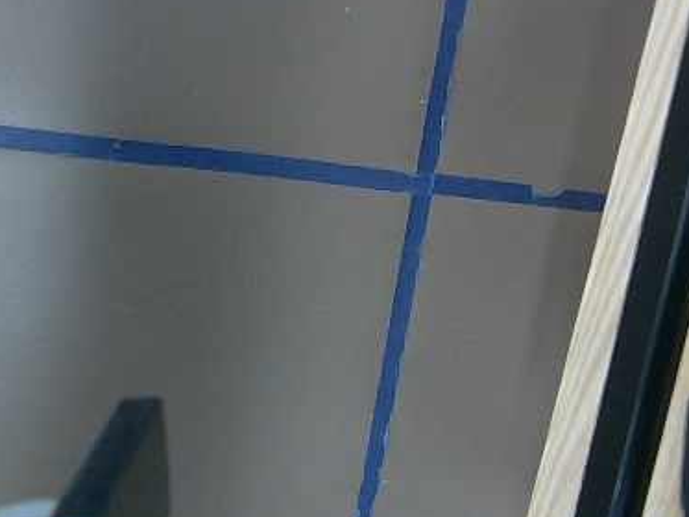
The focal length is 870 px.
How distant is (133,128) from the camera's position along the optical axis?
368mm

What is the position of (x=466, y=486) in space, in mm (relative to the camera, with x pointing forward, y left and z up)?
(449, -63, -117)

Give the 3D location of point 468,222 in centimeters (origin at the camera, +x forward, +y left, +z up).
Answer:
(40.5, -5.8, 1.7)

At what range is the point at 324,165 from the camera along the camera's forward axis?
0.386 meters

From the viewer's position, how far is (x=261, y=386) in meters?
0.413

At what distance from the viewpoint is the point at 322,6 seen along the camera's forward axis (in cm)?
36.5

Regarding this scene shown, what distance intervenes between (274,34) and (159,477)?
259mm

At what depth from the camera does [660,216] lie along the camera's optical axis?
0.461 feet

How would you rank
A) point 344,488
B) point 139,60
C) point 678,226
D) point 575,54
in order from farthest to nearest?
point 344,488
point 575,54
point 139,60
point 678,226

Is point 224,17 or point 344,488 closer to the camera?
point 224,17

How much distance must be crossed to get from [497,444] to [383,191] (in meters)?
0.148

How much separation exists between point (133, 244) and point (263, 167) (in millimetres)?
66

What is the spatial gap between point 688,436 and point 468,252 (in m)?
0.268

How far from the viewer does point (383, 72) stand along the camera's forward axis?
1.239ft

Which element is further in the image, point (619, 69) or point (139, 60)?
point (619, 69)

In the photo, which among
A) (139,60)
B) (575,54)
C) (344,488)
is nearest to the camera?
(139,60)

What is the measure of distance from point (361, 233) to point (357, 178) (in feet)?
0.086

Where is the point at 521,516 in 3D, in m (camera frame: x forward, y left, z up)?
(0.460, -0.093, -0.135)

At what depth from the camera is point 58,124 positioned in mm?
362

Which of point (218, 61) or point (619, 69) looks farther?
point (619, 69)

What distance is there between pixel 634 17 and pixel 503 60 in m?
0.065

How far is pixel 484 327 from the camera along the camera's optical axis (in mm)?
423

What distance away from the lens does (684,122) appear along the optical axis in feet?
0.446
